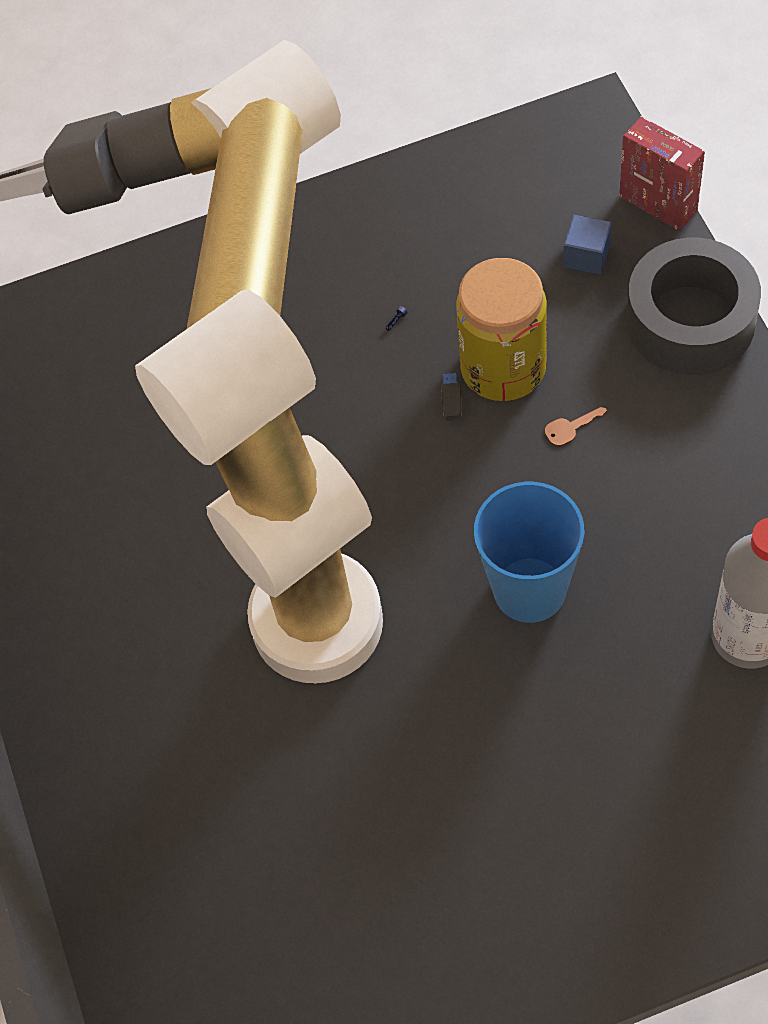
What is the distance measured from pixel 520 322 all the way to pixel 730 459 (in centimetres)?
22.4

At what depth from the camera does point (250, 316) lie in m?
1.18

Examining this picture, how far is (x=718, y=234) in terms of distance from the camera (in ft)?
8.51

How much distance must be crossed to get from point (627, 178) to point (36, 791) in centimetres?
76.2

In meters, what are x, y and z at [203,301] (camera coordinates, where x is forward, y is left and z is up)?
(1.228, 0.125, 0.145)

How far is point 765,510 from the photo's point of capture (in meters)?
1.51

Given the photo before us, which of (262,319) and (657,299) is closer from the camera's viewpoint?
(262,319)

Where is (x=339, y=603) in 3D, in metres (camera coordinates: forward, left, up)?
(1.411, 0.035, -0.072)

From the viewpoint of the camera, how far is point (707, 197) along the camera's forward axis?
8.613ft

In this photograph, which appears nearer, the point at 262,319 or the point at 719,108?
the point at 262,319

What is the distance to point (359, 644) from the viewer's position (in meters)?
1.44

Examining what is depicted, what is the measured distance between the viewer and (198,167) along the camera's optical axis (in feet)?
4.74

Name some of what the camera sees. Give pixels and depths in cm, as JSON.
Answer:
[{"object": "key", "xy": [569, 428], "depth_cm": 155.5}]

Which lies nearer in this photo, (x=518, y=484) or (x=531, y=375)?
(x=518, y=484)

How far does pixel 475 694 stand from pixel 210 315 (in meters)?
0.42

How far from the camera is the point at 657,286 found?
5.235 feet

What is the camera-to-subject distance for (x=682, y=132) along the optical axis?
2.69 m

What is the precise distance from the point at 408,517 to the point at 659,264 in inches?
12.55
